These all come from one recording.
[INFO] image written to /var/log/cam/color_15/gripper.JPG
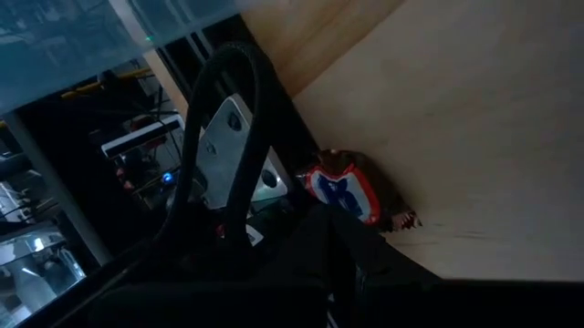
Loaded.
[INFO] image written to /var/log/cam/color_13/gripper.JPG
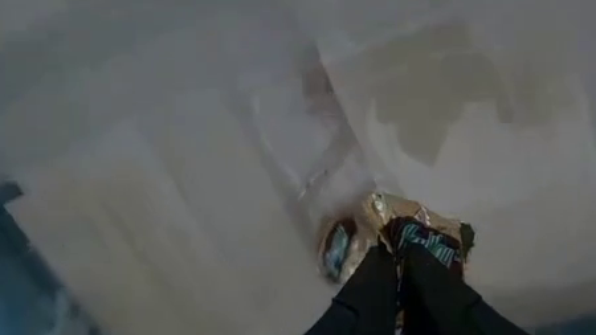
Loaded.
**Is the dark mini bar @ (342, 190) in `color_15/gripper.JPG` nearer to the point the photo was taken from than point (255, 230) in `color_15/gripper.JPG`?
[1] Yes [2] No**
[1] Yes

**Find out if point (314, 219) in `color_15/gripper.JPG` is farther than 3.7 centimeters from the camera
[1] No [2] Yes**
[2] Yes

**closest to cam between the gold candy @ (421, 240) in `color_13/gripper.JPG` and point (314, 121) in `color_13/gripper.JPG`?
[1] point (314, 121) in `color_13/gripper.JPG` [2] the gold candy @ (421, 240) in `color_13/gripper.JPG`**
[2] the gold candy @ (421, 240) in `color_13/gripper.JPG`

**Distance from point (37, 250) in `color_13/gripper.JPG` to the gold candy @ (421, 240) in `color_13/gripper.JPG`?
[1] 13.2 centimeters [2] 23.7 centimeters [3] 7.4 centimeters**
[2] 23.7 centimeters

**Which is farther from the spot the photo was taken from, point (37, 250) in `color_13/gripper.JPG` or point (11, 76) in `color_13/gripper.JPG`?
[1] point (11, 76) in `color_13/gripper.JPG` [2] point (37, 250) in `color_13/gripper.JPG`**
[2] point (37, 250) in `color_13/gripper.JPG`

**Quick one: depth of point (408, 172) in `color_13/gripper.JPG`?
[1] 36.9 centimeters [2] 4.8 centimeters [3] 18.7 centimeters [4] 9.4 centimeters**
[3] 18.7 centimeters

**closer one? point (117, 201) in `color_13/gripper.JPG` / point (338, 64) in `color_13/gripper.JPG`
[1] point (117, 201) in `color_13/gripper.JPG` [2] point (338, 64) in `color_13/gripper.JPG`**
[2] point (338, 64) in `color_13/gripper.JPG`

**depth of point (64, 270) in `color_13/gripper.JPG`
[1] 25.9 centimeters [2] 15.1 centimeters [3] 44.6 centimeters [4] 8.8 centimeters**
[1] 25.9 centimeters

